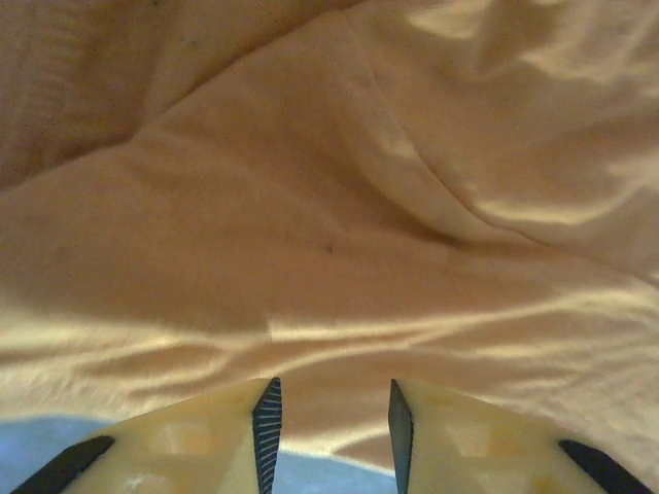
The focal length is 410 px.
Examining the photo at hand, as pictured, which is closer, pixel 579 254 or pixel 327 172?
pixel 327 172

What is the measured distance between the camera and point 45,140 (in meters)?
0.086

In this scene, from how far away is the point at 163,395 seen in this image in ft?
0.350

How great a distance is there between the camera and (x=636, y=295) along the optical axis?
0.154m

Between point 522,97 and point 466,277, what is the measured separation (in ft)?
0.175

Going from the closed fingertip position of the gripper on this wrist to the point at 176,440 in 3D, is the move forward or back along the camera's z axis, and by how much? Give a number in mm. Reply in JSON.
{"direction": "back", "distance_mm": 22}

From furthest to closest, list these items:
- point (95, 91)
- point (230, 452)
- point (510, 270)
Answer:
point (510, 270), point (95, 91), point (230, 452)

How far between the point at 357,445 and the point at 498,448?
0.095 meters

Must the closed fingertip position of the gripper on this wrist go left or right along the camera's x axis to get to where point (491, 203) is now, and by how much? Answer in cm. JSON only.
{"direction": "right", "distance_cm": 4.6}

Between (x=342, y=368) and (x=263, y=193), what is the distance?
69 mm

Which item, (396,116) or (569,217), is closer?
(396,116)

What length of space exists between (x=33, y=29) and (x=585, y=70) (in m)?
0.131

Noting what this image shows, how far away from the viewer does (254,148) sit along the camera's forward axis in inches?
3.64

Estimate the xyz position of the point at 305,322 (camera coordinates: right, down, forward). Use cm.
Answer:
(-0.6, 1.9, 10.4)

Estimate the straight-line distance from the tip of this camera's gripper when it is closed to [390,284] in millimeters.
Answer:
33

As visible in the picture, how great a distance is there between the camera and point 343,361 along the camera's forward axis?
0.437ft

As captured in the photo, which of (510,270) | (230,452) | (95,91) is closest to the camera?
(230,452)

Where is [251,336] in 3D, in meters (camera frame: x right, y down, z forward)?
(-0.019, 0.022, 0.098)

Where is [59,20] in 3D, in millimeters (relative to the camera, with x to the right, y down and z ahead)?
(-53, -44, 78)

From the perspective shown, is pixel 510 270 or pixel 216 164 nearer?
pixel 216 164

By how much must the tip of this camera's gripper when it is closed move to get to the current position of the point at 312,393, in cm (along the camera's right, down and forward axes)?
(-0.7, 2.0, 4.1)

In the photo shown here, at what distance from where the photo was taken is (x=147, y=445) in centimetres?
6.6

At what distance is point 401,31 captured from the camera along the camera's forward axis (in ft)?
0.297

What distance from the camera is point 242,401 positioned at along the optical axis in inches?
3.05

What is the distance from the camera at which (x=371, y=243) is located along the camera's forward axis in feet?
0.361

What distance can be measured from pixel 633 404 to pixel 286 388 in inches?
6.65

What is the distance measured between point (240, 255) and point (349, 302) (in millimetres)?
33
